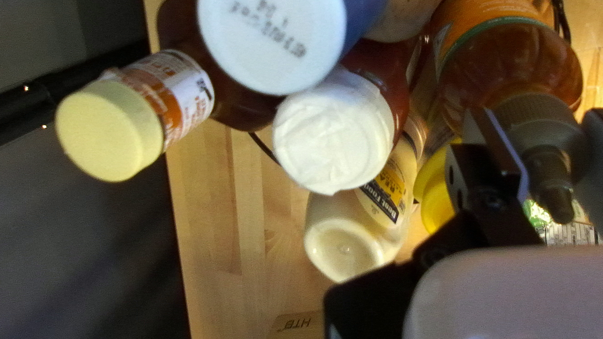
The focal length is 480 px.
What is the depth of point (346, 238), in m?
0.240
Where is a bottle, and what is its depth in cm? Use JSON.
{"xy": [337, 124], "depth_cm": 20.0}
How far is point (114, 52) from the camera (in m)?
0.609
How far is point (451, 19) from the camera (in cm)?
23.0
